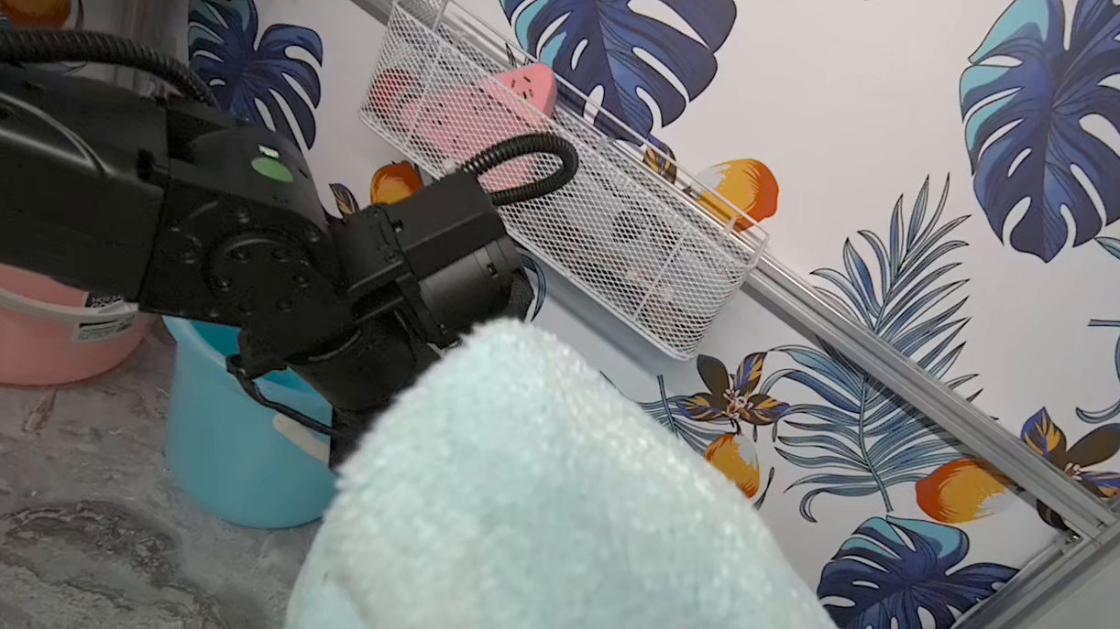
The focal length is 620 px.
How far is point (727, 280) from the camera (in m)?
0.544
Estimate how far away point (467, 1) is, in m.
0.640
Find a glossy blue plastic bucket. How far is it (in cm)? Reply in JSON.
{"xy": [240, 469], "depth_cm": 52.4}
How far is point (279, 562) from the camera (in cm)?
56.5
